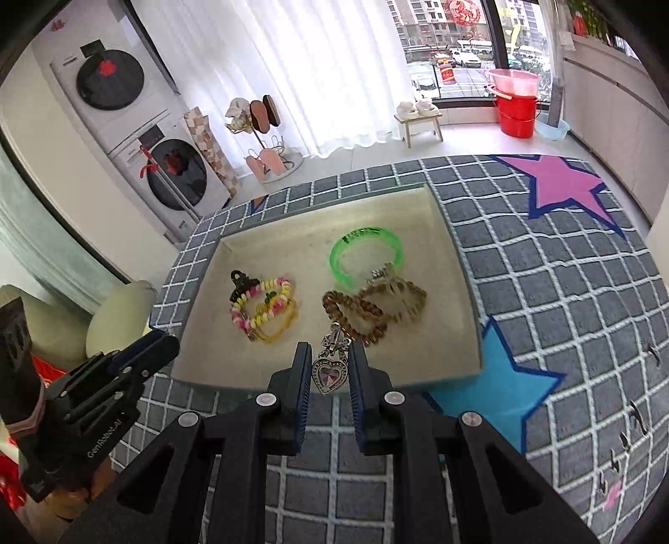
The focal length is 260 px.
Which has the larger distance to the camera, the spot at pixel (x=337, y=127) or the spot at pixel (x=424, y=358)? Answer in a sentence.
Checking the spot at pixel (x=337, y=127) against the spot at pixel (x=424, y=358), the farther from the camera turns out to be the spot at pixel (x=337, y=127).
Hey, which is nearer the camera, the spot at pixel (x=198, y=207) or the spot at pixel (x=156, y=429)? Answer in a sentence.
Weighing the spot at pixel (x=198, y=207) against the spot at pixel (x=156, y=429) for camera distance, the nearer is the spot at pixel (x=156, y=429).
whats closer to the camera the spot at pixel (x=206, y=204) or the spot at pixel (x=464, y=311)
Answer in a sentence.
Of the two, the spot at pixel (x=206, y=204) and the spot at pixel (x=464, y=311), the one nearest the camera is the spot at pixel (x=464, y=311).
Depth estimate for the spot at pixel (x=535, y=233), please. Tell me briefly.
The depth of the spot at pixel (x=535, y=233) is 20.1 cm.
Distance, the spot at pixel (x=337, y=127) to the spot at pixel (x=156, y=429)? Answer in a sentence.
From the spot at pixel (x=337, y=127) to the spot at pixel (x=156, y=429) it is 184.8 cm.
Roughly how far is the spot at pixel (x=198, y=207) from the spot at pixel (x=206, y=204) in the actual scene? Answer in a sentence.
A string stretched from the spot at pixel (x=198, y=207) to the spot at pixel (x=206, y=204) would measure 8.1 cm.
